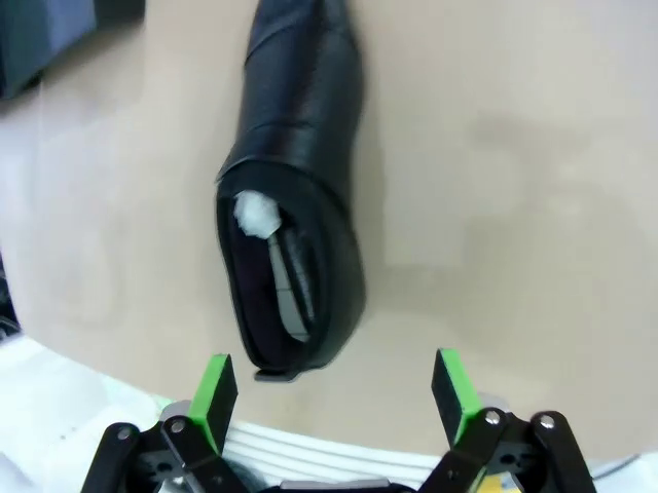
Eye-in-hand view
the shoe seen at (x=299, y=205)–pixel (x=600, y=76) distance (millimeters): 213
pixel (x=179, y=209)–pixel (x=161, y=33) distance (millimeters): 168
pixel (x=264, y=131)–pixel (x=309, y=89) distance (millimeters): 35
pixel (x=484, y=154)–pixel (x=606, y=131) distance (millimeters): 88
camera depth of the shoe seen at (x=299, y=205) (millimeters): 174
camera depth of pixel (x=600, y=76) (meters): 0.176
